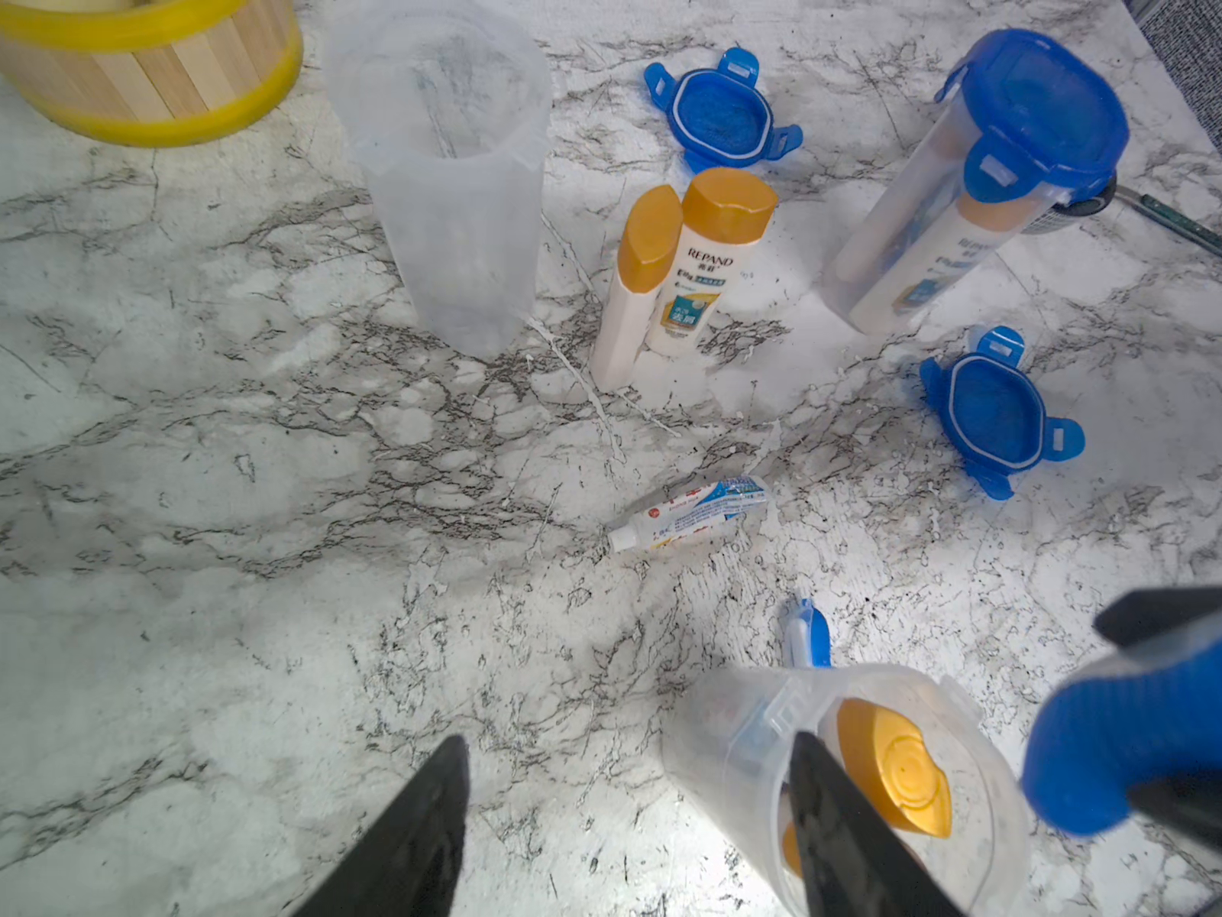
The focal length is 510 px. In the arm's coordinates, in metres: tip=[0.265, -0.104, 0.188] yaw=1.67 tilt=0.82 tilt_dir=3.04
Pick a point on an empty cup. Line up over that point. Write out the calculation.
Empty cup: at (452, 181)
Spot straight below the gripper: (549, 693)
Offset right in the image: about -0.051 m
Offset up in the image: about 0.168 m
Image right, in the arm's axes = (cos(yaw), sin(yaw)) = (cos(1.67), sin(1.67)) = (-0.099, 0.995)
Image up, in the arm's axes = (-sin(yaw), cos(yaw)) = (-0.995, -0.099)
Move = offset right * image right + offset up * image up = -0.051 * (-0.099, 0.995) + 0.168 * (-0.995, -0.099) = (-0.162, -0.067) m
Target = tip + move = (0.265, -0.104) + (-0.162, -0.067) = (0.103, -0.171) m
Length of the move = sqrt((-0.162)^2 + (-0.067)^2) = 0.175 m
Lined up before the move (within 0.02 m)? 0.175 >= 0.02, so no
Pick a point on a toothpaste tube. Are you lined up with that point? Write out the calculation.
Toothpaste tube: at (693, 513)
Spot straight below the gripper: (549, 693)
Offset right in the image: about 0.075 m
Offset up in the image: about 0.086 m
Image right, in the arm's axes = (cos(yaw), sin(yaw)) = (cos(1.67), sin(1.67)) = (-0.099, 0.995)
Image up, in the arm's axes = (-sin(yaw), cos(yaw)) = (-0.995, -0.099)
Move = offset right * image right + offset up * image up = 0.075 * (-0.099, 0.995) + 0.086 * (-0.995, -0.099) = (-0.093, 0.066) m
Target = tip + move = (0.265, -0.104) + (-0.093, 0.066) = (0.172, -0.038) m
Length of the move = sqrt((-0.093)^2 + 0.066^2) = 0.114 m
Lined up (within 0.02 m)? 0.114 >= 0.02, so no
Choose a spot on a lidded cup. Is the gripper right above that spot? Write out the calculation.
Lidded cup: at (983, 181)
Spot straight below the gripper: (549, 693)
Offset right in the image: about 0.188 m
Offset up in the image: about 0.215 m
Image right, in the arm's axes = (cos(yaw), sin(yaw)) = (cos(1.67), sin(1.67)) = (-0.099, 0.995)
Image up, in the arm's axes = (-sin(yaw), cos(yaw)) = (-0.995, -0.099)
Move = offset right * image right + offset up * image up = 0.188 * (-0.099, 0.995) + 0.215 * (-0.995, -0.099) = (-0.233, 0.166) m
Target = tip + move = (0.265, -0.104) + (-0.233, 0.166) = (0.032, 0.062) m
Length of the move = sqrt((-0.233)^2 + 0.166^2) = 0.286 m
Lined up (within 0.02 m)? 0.286 >= 0.02, so no
